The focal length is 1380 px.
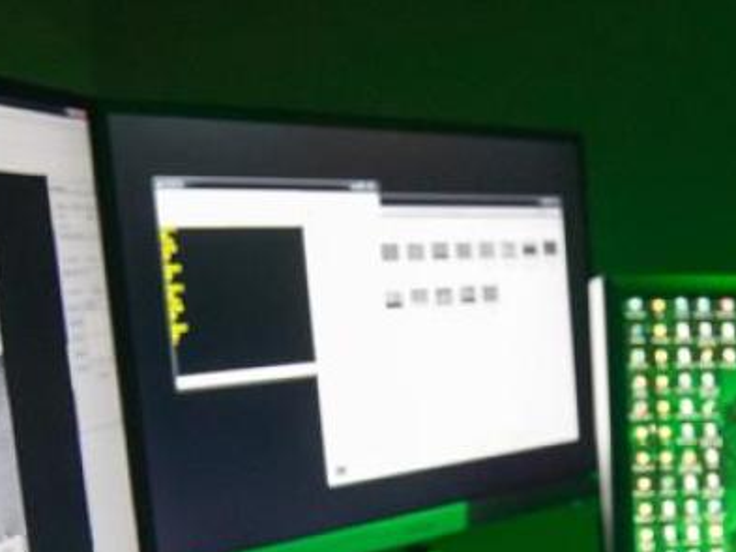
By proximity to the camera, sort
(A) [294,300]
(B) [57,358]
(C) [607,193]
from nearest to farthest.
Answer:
(B) [57,358], (A) [294,300], (C) [607,193]

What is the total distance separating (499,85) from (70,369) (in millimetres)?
789

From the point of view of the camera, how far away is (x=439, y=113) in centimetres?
168

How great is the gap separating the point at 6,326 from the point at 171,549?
0.89 feet

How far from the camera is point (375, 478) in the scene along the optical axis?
1.26 m

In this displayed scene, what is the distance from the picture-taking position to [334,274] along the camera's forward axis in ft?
4.05

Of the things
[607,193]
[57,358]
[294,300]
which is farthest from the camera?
[607,193]

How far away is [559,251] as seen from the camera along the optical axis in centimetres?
141

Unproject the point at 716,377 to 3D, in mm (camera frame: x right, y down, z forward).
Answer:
(340, 98, 1319)

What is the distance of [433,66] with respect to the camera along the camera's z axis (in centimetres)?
168

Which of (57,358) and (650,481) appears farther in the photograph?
(650,481)

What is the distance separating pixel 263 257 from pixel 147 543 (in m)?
0.26

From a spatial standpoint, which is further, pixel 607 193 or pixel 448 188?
pixel 607 193

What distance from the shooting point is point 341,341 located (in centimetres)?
124

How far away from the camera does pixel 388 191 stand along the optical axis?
4.18 ft

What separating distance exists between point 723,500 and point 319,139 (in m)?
0.52

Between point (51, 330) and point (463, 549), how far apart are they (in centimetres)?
78

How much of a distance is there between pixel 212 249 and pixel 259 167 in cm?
8

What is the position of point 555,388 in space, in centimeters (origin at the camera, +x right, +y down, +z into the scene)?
(19, 11, 140)

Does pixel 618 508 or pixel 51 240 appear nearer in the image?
pixel 51 240

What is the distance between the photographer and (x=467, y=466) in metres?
1.32

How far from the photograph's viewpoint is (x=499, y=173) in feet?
4.48

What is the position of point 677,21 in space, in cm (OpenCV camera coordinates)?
(36, -30, 160)
